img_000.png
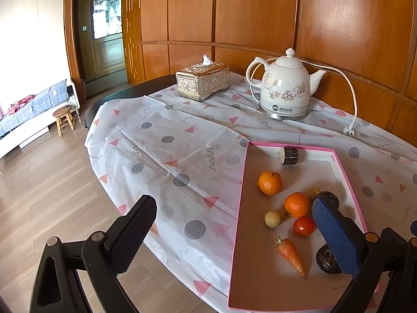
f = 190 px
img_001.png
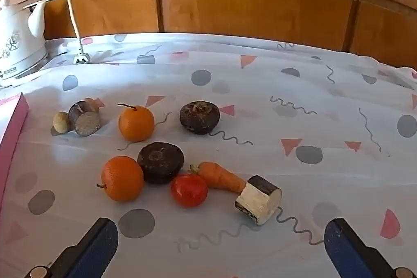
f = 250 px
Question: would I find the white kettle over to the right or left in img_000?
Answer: right

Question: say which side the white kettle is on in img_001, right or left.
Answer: left

